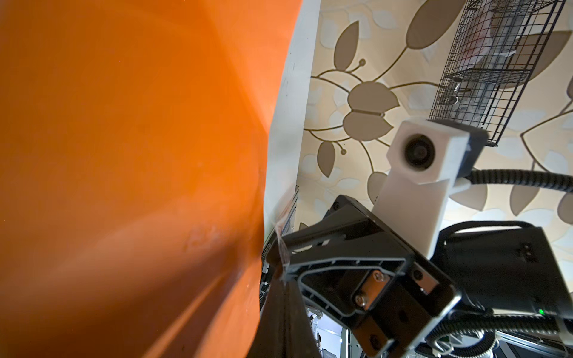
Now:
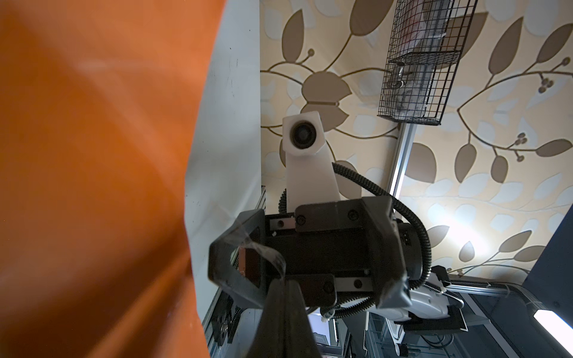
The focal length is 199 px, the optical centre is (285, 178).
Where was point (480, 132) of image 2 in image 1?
[547, 163]
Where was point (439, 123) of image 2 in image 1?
[495, 144]
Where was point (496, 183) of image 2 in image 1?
[564, 223]
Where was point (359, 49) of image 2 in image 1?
[413, 62]
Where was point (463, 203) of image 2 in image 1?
hidden
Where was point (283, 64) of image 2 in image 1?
[333, 72]
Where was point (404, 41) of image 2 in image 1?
[464, 57]
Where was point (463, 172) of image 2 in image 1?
[521, 204]
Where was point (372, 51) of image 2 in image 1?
[427, 65]
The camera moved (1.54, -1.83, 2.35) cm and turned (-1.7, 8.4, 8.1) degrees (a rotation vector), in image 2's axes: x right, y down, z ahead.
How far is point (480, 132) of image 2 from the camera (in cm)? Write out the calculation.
Match in image 1: (547, 163)
Lens distortion: small
With the camera's turn undone = (547, 163) rotated by (1.7, -8.4, -8.1) degrees = (477, 130)
Shift in x = 477 - 480 = -3 px, too small to triangulate
Depth by eye ~ 53.7 cm
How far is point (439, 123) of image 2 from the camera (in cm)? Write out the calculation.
Match in image 1: (495, 144)
Lens distortion: small
With the camera's turn undone = (495, 144) rotated by (1.7, -8.4, -8.1) degrees = (436, 119)
Shift in y = 119 - 123 = -4 px, too small to triangulate
Depth by eye ~ 40.8 cm
